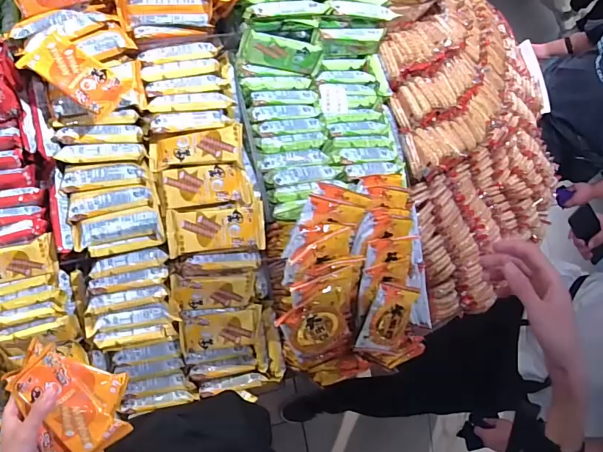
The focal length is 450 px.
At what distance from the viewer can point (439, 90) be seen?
2.933 ft

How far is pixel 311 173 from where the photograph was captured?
2.378 feet

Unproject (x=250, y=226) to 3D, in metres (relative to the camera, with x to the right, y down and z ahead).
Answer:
(-0.075, 0.001, 0.665)

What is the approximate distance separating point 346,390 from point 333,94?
1.160 m

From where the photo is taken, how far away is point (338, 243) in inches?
27.23

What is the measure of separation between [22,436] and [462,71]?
1.063 meters

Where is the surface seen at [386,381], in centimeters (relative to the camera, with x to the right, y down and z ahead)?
(32.4, 52.4, 150.6)

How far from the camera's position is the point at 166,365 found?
690 mm

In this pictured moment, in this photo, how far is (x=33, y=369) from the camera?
1.301 feet

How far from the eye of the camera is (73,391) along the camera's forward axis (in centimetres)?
40.8

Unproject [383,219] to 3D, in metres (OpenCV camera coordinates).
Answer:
(0.136, -0.012, 0.729)

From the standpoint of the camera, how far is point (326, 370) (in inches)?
29.84

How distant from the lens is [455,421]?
72.23 inches

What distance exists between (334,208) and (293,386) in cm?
108.9

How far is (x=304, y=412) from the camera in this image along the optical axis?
158.8cm

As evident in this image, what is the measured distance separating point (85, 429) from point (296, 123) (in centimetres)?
56.7
